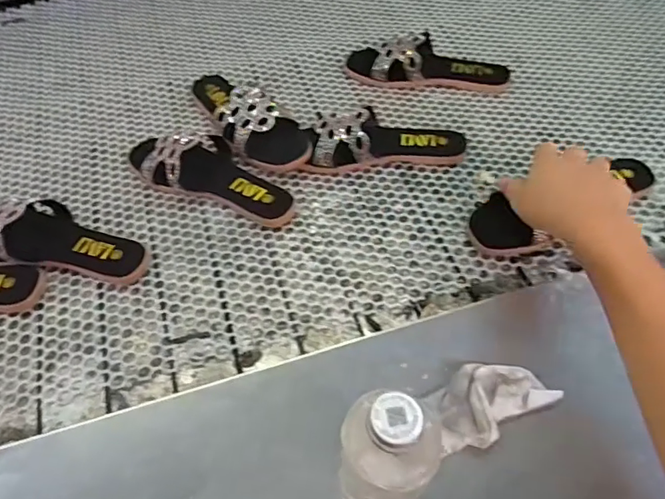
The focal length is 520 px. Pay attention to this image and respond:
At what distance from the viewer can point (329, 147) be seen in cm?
66.1

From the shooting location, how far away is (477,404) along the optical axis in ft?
1.504

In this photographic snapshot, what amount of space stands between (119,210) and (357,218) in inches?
11.84

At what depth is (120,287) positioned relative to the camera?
22.86 inches

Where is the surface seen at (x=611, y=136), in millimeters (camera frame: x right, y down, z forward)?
(375, -152, 721)

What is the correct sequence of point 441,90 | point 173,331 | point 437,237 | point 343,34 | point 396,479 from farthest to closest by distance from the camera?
point 343,34 > point 441,90 > point 437,237 > point 173,331 > point 396,479

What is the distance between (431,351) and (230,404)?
0.637ft

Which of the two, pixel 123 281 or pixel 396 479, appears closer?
pixel 396 479

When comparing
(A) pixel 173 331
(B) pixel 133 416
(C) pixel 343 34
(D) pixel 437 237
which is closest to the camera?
(B) pixel 133 416

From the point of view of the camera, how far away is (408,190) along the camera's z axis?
0.667 m

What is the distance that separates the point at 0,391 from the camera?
1.677ft

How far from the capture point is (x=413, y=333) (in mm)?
516

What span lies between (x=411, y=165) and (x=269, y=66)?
0.299 metres

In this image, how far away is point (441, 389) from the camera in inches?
18.54

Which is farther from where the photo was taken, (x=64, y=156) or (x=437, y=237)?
(x=64, y=156)

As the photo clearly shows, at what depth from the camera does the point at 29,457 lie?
444mm

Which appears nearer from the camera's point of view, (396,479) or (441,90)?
(396,479)

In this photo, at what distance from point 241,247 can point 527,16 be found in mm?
650

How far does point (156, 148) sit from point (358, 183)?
0.261 metres

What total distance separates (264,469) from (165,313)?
0.693 feet

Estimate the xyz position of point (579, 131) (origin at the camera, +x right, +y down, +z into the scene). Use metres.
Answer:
(0.337, -0.161, 0.730)

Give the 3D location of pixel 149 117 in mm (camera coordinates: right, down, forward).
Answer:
(-271, -196, 763)

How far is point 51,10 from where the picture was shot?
91.6cm
